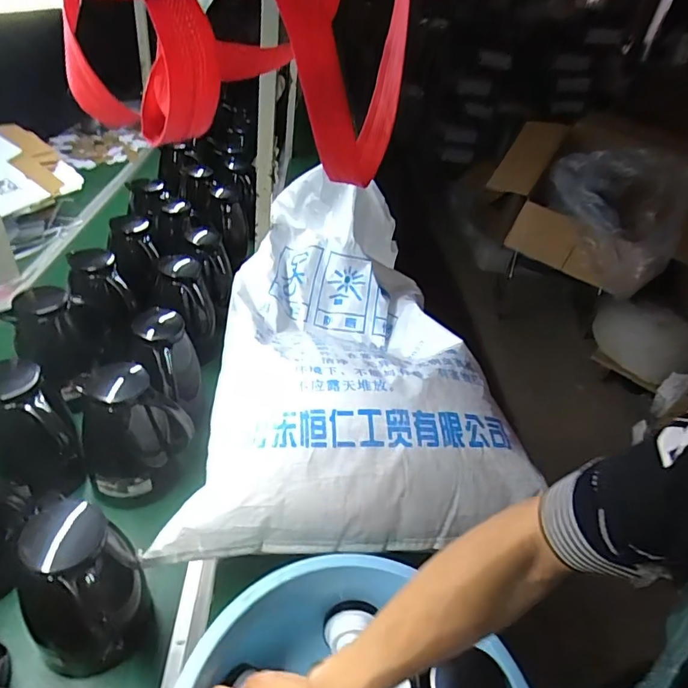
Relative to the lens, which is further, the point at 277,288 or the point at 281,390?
the point at 277,288

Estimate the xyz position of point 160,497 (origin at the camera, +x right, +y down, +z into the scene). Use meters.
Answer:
(-0.294, 0.247, 0.767)

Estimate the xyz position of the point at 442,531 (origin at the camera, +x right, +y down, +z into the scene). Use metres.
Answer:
(0.135, 0.258, 0.657)

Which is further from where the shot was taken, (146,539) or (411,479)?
(146,539)

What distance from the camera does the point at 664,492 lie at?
11.16 inches

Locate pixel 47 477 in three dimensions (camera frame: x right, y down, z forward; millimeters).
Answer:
(-438, 198, 705)

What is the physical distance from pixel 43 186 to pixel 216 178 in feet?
1.452

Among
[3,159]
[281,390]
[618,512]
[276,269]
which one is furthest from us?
[3,159]

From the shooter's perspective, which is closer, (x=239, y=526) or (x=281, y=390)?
(x=239, y=526)

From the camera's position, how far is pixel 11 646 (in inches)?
23.04

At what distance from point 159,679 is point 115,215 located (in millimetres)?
888

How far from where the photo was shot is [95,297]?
88.7 cm

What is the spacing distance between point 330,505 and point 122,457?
0.353 meters

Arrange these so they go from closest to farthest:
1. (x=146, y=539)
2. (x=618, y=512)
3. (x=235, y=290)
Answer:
1. (x=618, y=512)
2. (x=146, y=539)
3. (x=235, y=290)

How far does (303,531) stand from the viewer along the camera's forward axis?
610 millimetres

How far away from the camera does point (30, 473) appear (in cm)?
69.5

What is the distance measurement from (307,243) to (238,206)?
261 mm

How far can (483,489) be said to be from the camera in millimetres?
652

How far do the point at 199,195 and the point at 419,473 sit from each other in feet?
3.388

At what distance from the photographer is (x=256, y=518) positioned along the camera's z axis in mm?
584

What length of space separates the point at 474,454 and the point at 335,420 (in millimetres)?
198

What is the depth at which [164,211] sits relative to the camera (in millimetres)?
1100

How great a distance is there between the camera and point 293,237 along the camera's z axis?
1097 millimetres
